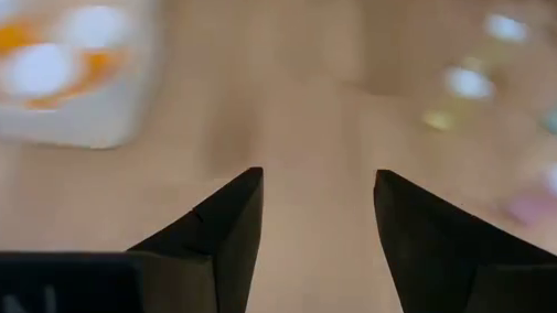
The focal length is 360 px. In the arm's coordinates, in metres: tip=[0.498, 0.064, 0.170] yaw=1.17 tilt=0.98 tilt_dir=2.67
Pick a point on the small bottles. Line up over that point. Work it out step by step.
Small bottles: pixel (469, 84)
Spot straight below the gripper: (278, 294)
Gap right in the image ≈ 0.147 m
Gap up in the image ≈ 0.146 m
Image right, in the arm's axes = (cos(yaw), sin(yaw)) = (cos(1.17), sin(1.17)) = (0.390, 0.921)
Image up, in the arm's axes = (-sin(yaw), cos(yaw)) = (-0.921, 0.390)
Move = gap right × image right + gap up × image up = 0.147 × (0.390, 0.921) + 0.146 × (-0.921, 0.390) = (-0.077, 0.192) m
Goal = tip + move = (0.498, 0.064) + (-0.077, 0.192) = (0.421, 0.256) m
Length of the move = √((-0.077)² + 0.192²) = 0.207 m
Lined up to begin with (within 0.02 m)? 0.207 ≥ 0.02, so no
